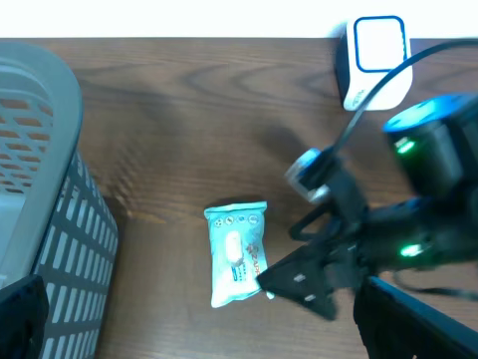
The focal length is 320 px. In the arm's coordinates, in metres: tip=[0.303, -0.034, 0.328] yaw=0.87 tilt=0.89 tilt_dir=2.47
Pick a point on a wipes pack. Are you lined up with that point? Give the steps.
Wipes pack: pixel (234, 219)
Going straight down, the gripper lands at: (206, 321)
Error right in the picture ~ 0.038 m
Error up in the picture ~ 0.121 m
Picture right, in the arm's axes = (cos(yaw), sin(yaw)) = (cos(0.87), sin(0.87)) = (0.645, 0.764)
Picture up, in the arm's axes = (-sin(yaw), cos(yaw)) = (-0.764, 0.645)
Move = error right * picture right + error up * picture up = 0.038 * (0.645, 0.764) + 0.121 * (-0.764, 0.645) = (-0.068, 0.107) m
New position = tip + move = (0.303, -0.034) + (-0.068, 0.107) = (0.235, 0.073) m
Length of the move = sqrt((-0.068)**2 + 0.107**2) = 0.127 m
Lined up (within 0.02 m)? 0.127 >= 0.02, so no
